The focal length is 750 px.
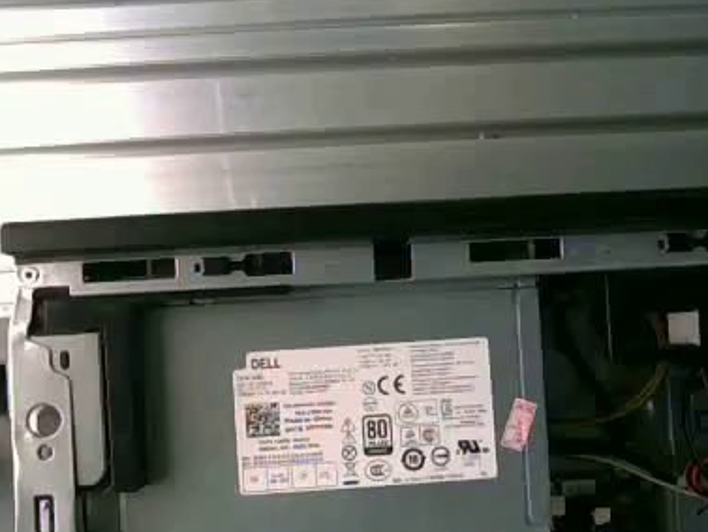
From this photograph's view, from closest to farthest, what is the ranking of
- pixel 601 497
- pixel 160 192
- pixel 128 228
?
1. pixel 128 228
2. pixel 601 497
3. pixel 160 192

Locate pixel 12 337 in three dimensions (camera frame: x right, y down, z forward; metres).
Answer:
(-0.096, 0.020, 0.208)

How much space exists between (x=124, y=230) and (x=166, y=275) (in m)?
0.017

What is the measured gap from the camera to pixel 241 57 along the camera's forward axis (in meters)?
0.395

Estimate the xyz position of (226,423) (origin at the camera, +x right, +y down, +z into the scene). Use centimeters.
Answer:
(-3.8, 4.7, 21.9)

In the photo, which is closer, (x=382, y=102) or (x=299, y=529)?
(x=299, y=529)

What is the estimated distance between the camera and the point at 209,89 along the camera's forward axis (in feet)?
1.289

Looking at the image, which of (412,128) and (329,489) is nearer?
(329,489)

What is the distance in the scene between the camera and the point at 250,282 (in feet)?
0.701

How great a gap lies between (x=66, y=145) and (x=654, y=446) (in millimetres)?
335

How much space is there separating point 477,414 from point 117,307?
0.111 m

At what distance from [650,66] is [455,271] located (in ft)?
0.804

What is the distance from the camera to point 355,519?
0.217 meters

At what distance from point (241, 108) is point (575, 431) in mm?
236

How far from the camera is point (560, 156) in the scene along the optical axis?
39.2 cm

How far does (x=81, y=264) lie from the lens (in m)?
0.214

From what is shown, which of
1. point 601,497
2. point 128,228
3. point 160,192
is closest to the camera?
point 128,228

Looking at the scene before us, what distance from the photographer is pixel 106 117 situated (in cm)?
39.0

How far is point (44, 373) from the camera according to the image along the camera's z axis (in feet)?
0.679

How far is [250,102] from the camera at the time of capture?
392mm

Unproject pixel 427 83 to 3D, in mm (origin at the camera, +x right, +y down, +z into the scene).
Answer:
(38, -94, 395)

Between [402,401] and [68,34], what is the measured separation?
0.287 m

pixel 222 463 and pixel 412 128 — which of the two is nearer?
pixel 222 463
